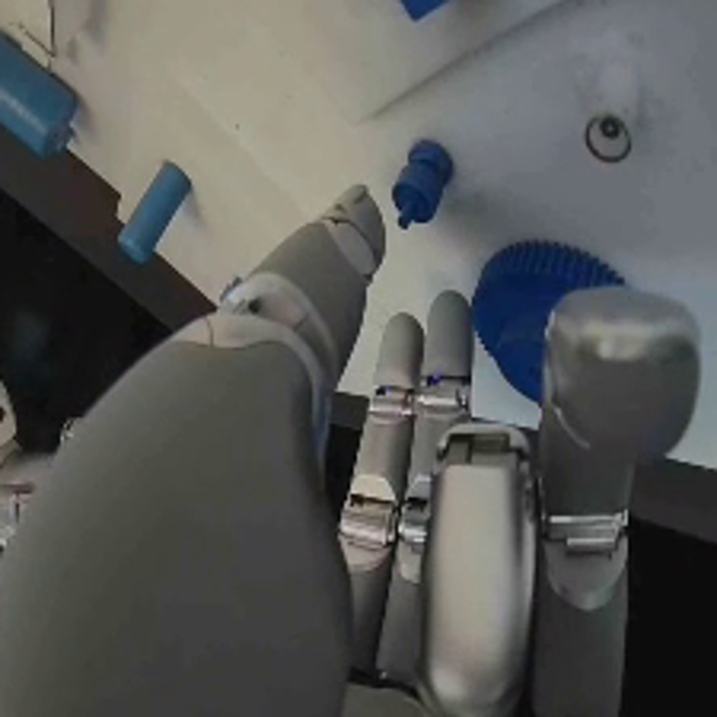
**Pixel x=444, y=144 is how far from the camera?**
~0.117 m

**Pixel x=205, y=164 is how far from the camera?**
~0.169 m

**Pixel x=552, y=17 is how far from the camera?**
~0.076 m

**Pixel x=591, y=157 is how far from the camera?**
~0.095 m

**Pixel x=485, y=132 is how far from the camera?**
~0.107 m

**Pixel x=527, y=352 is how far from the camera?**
~0.140 m

